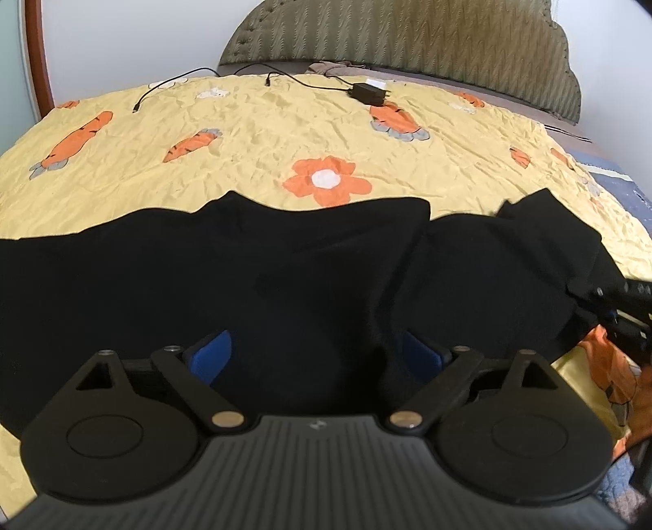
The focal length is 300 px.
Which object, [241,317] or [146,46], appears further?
[146,46]

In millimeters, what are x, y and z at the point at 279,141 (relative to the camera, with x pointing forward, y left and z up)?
(382, 52, 158)

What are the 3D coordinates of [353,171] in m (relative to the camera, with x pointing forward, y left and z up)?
(0.344, -0.040, 0.103)

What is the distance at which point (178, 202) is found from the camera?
28.0 centimetres

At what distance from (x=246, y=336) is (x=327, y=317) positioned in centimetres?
5.3

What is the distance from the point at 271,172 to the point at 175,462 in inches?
12.48

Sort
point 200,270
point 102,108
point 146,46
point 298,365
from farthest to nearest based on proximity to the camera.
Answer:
point 146,46 > point 102,108 > point 200,270 > point 298,365

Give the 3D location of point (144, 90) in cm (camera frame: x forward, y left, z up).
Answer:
(56.0, 42.1, 41.1)

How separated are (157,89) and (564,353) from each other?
2.763ft

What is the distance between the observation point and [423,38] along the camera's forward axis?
0.926 meters

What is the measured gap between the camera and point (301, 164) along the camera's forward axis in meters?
0.344

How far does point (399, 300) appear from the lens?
20.4cm

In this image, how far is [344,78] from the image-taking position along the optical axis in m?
0.678

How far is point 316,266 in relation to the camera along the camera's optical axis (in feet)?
0.718

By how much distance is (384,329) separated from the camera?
185mm

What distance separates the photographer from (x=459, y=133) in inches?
19.30

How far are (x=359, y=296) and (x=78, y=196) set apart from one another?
33.9cm

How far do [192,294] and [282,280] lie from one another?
0.064m

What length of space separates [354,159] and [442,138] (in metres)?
0.208

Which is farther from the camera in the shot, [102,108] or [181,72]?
[181,72]

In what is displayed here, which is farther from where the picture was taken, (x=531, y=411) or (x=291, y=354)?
(x=291, y=354)

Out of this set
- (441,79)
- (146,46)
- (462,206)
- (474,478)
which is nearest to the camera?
(474,478)

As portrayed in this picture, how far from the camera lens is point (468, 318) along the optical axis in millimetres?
199
